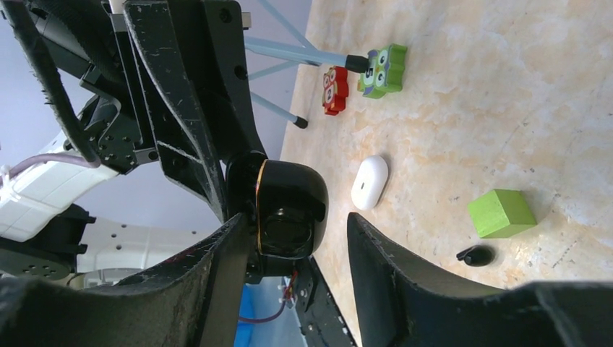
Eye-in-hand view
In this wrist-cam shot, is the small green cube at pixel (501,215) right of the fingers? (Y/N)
Y
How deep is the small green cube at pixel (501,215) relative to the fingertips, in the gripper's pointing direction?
about 2.6 cm
